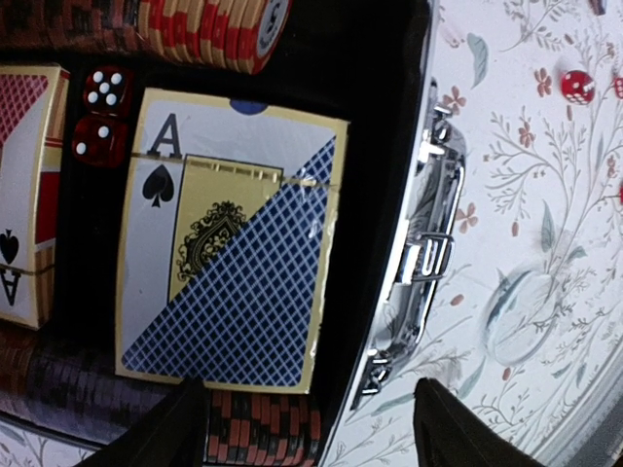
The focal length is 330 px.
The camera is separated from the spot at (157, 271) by 3.5in.
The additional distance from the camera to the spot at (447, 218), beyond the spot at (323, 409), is 0.9in.
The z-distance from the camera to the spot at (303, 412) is 4.2in.
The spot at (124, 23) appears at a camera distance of 2.7in.
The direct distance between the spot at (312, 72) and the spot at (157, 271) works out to 3.2in.
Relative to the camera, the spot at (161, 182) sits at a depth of 3.5in.
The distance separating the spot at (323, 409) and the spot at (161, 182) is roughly 3.7in.
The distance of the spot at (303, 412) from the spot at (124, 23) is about 5.3in.
